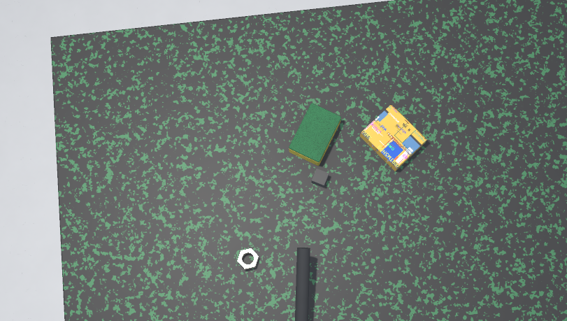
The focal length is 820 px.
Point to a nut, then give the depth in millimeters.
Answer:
(243, 254), 1414 millimeters

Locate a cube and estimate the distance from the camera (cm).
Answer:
[319,177], 143.4 cm

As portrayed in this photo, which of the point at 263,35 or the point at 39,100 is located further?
the point at 39,100

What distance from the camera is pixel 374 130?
1.446m

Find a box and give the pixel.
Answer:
(393,138)

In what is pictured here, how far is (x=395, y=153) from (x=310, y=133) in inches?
5.99

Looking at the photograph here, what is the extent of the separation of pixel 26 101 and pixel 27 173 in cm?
19.5

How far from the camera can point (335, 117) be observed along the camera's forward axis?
1.445 m

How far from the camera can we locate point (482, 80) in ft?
4.893

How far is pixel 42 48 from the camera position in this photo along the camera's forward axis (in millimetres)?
2225

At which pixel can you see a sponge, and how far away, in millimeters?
[314, 134], 1439 millimeters

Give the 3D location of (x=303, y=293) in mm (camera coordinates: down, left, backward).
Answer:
(219, -32, -1354)

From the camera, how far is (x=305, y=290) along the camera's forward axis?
135.6 centimetres

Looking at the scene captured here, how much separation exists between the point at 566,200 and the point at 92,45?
2.951ft

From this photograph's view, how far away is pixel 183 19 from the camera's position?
2236mm

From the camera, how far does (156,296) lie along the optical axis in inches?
55.84

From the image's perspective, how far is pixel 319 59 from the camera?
1.505 meters

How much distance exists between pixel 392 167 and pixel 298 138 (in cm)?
17.5

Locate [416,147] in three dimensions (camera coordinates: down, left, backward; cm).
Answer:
(-2.2, -23.3, -143.7)

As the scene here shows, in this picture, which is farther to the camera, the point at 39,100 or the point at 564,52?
the point at 39,100
